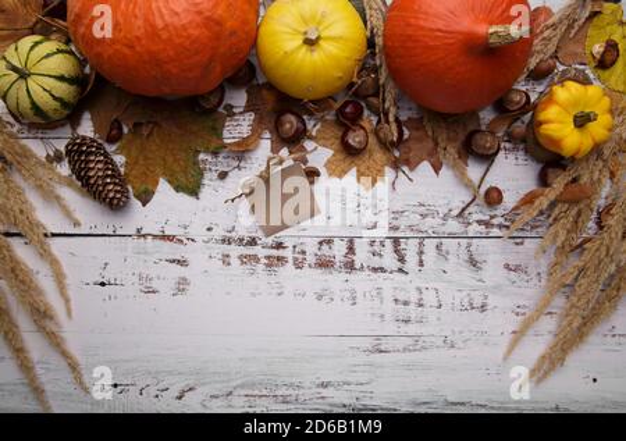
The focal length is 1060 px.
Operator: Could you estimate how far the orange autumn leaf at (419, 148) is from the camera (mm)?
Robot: 1055mm
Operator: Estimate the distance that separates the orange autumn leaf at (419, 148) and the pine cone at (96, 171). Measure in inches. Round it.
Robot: 12in
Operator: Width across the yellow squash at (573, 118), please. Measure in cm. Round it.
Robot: 8cm
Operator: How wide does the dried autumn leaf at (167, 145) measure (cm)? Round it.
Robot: 11cm
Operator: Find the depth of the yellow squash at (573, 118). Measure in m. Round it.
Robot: 1.00m
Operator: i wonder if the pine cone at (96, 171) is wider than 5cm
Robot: nope
